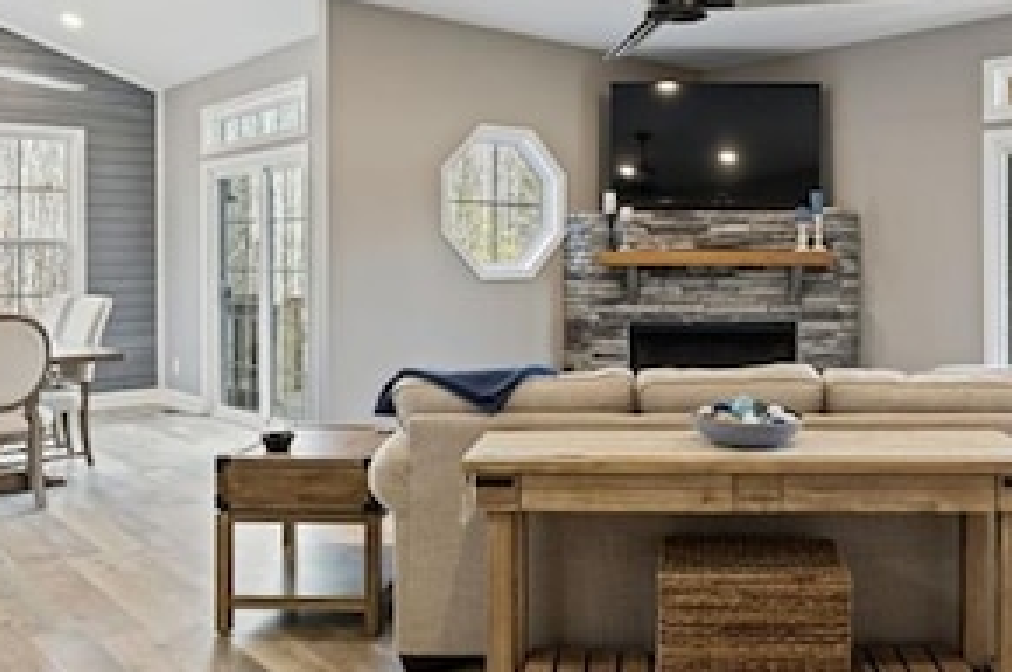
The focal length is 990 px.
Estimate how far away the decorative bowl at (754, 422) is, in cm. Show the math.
Opposite edges: (695, 420), (801, 425)
Real size: about 28.6 cm
Size in pixels = sqrt((801 - 695)^2 + (425 - 420)^2) = 106 px
Distance = focal length * real size / size in pixels = 990 * 28.6 / 106 = 267.1 cm
